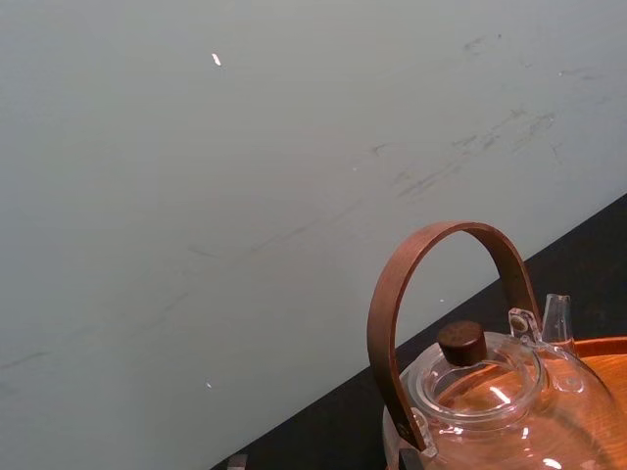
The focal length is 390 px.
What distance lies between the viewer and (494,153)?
46.0 cm

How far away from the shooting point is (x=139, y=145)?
0.356 m

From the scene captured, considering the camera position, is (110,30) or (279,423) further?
(279,423)

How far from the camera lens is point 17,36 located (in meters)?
0.322

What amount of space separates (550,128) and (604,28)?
0.450 ft

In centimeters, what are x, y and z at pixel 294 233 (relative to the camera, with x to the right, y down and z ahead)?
(-2.3, -0.2, 40.6)

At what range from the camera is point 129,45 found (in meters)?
0.342

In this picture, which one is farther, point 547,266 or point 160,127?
point 547,266

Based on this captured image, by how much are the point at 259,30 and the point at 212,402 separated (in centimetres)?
38.2

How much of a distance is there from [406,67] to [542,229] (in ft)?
0.896

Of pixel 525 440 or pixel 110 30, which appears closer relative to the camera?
pixel 525 440

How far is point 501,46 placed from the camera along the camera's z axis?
43.8cm

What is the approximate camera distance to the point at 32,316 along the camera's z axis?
35.7cm

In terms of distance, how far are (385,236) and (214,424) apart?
0.279 metres

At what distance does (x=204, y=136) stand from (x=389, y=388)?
11.12 inches

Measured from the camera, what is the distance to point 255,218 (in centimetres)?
39.4

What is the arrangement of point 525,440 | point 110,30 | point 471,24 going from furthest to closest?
point 471,24 → point 110,30 → point 525,440

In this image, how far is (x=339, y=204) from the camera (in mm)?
414

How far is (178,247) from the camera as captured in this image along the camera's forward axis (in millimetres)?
379

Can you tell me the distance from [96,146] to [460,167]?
0.380 metres

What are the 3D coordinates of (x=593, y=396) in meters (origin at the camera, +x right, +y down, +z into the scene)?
(0.142, 0.083, 0.198)

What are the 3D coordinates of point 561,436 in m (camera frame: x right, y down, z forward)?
(0.118, 0.097, 0.186)

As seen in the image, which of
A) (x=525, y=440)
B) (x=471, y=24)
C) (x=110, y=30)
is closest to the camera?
(x=525, y=440)
